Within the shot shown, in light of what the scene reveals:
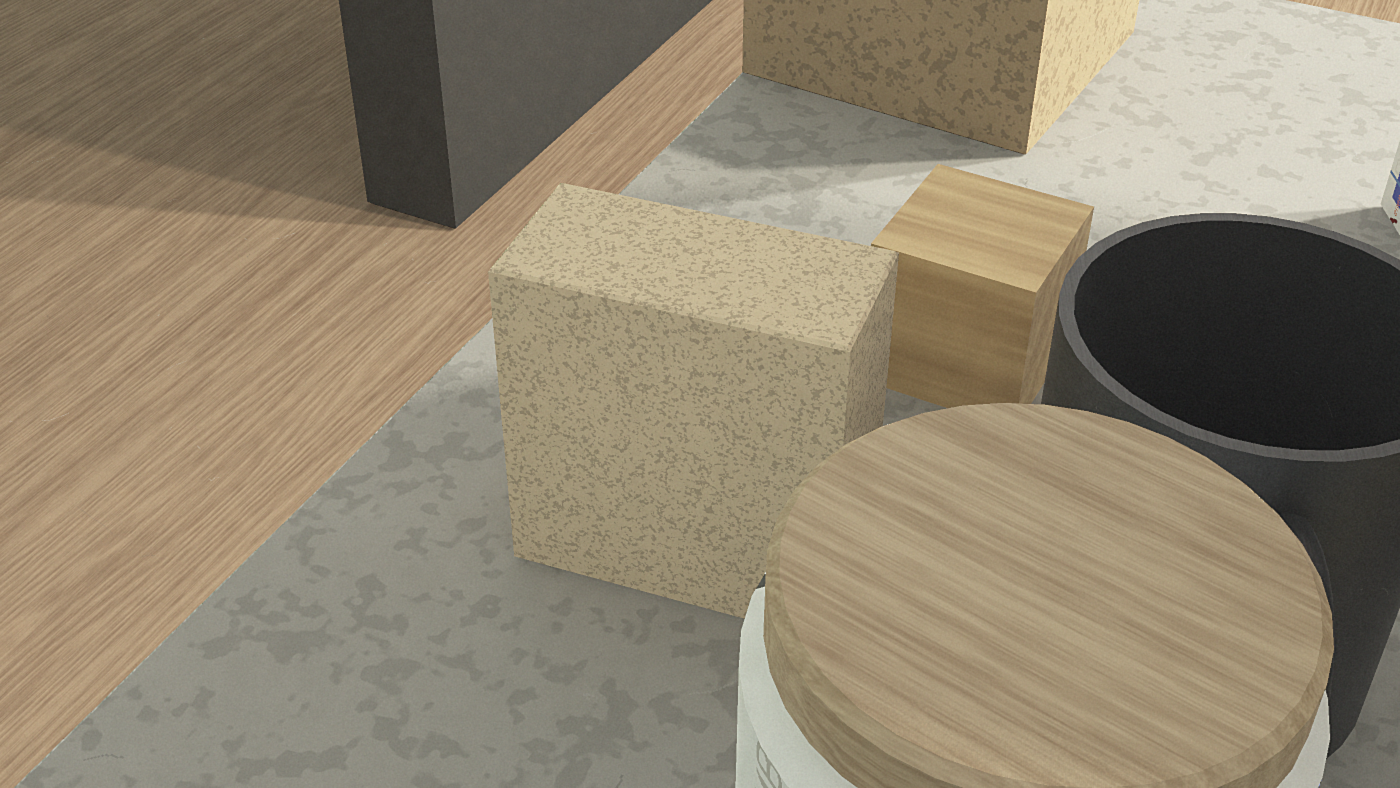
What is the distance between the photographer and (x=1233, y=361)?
38.5cm

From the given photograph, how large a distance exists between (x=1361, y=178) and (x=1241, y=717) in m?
0.372

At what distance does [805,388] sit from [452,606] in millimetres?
109

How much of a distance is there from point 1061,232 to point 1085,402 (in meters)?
0.128

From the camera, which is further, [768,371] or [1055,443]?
[768,371]

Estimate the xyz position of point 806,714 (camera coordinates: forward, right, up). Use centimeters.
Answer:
(23.8, 1.5, -4.5)

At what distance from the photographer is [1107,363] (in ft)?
1.245

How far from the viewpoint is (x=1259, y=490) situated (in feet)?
1.010

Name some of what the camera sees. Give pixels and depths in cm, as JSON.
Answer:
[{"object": "box", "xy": [677, 385], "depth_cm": 36.0}]

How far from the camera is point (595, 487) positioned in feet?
1.274

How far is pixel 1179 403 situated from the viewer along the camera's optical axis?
394mm

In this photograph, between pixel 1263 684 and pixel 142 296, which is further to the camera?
pixel 142 296

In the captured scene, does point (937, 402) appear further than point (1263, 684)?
Yes

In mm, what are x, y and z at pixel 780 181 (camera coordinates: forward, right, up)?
(549, 26, 69)

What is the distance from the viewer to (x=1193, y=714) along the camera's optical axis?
8.96 inches

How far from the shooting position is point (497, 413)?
1.499ft

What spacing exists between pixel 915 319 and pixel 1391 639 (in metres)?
0.140

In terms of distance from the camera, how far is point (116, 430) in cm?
142.0
